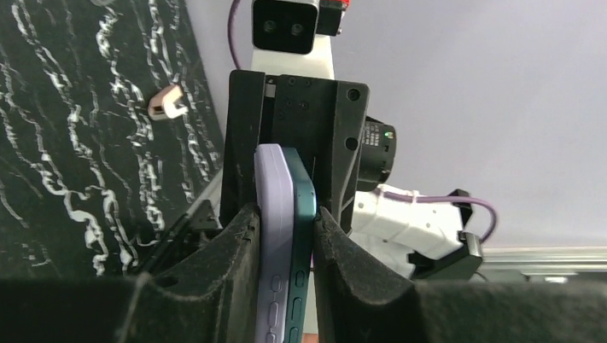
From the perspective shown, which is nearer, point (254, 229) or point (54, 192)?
point (254, 229)

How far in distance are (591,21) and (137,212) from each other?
72.4 centimetres

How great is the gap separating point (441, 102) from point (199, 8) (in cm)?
47.1

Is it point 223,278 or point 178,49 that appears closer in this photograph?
point 223,278

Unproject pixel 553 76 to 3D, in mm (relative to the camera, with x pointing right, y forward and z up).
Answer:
(418, 622, 159)

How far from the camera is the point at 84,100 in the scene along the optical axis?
394 mm

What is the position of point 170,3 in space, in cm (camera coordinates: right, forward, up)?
(-21.4, 57.9, 26.9)

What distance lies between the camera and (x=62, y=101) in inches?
14.40

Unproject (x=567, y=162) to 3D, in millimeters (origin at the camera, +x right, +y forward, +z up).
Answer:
(488, 692, 17)

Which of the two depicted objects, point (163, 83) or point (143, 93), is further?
point (163, 83)

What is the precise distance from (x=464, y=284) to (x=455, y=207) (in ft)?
1.485

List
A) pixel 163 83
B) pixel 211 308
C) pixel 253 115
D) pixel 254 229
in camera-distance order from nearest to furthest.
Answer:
1. pixel 211 308
2. pixel 254 229
3. pixel 253 115
4. pixel 163 83

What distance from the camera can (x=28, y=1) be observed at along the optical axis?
0.335m

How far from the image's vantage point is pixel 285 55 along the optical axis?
255 millimetres

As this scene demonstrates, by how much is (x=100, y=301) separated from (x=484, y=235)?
805 millimetres

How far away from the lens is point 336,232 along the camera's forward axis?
11.0 cm

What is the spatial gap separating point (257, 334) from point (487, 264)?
803mm

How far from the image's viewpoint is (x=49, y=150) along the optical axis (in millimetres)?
347

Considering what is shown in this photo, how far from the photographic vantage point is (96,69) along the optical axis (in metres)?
0.414

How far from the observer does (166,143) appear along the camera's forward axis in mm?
541

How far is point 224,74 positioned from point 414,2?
1.191 feet

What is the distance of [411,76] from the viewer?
0.660 m

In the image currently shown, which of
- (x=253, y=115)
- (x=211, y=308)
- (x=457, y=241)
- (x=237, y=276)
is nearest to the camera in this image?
(x=211, y=308)
